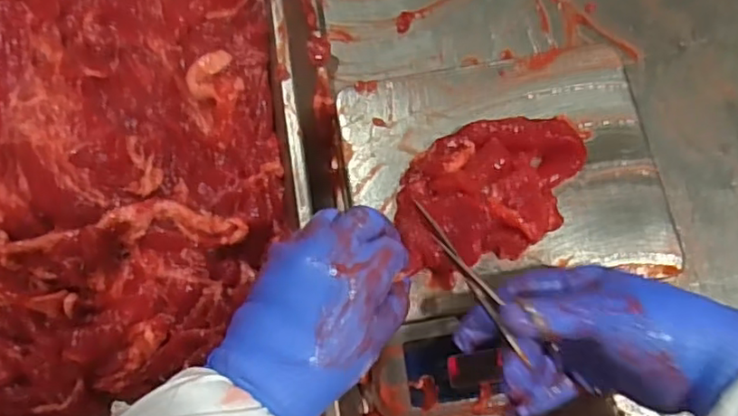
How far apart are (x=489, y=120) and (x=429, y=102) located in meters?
0.05

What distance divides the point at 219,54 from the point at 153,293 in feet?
0.75

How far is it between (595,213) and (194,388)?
0.30 m

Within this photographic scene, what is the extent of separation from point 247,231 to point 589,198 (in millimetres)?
293

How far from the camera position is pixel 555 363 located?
40.6cm

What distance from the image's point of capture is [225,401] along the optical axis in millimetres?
330

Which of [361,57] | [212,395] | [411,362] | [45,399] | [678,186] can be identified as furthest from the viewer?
[361,57]

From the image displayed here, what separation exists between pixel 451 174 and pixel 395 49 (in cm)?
26.0

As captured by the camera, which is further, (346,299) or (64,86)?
(64,86)

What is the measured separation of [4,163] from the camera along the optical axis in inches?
21.24

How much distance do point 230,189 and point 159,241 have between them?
76 mm

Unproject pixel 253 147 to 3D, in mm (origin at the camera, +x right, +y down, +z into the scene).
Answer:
(-106, -55, 574)

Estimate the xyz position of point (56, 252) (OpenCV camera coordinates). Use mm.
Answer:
(-263, 38, 523)

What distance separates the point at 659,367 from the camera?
13.30 inches

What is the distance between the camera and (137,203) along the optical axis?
53.8 centimetres

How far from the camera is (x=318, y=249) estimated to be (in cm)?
36.9

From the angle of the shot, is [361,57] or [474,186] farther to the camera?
[361,57]

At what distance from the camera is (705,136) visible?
23.32 inches

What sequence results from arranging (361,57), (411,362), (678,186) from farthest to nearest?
(361,57) > (678,186) > (411,362)

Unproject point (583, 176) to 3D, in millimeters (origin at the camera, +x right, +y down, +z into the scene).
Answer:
(158, -23, 457)

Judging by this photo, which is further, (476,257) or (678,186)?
(678,186)

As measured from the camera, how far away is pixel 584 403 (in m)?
0.52

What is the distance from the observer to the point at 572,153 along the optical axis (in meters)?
0.45
